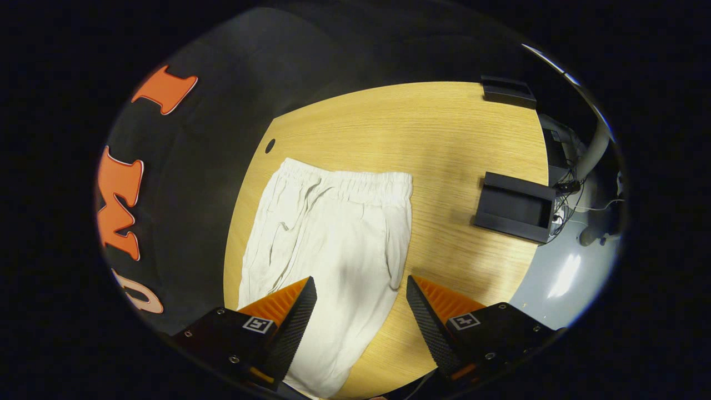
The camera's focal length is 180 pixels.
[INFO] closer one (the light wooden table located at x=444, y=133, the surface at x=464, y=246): the surface at x=464, y=246
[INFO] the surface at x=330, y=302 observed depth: 8 inches
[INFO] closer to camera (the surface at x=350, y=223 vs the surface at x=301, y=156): the surface at x=350, y=223
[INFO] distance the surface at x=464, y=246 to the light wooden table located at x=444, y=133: 6 inches
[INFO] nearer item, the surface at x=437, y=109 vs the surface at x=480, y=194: the surface at x=480, y=194
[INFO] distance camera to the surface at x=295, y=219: 11 inches
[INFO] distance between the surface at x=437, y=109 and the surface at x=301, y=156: 11 inches
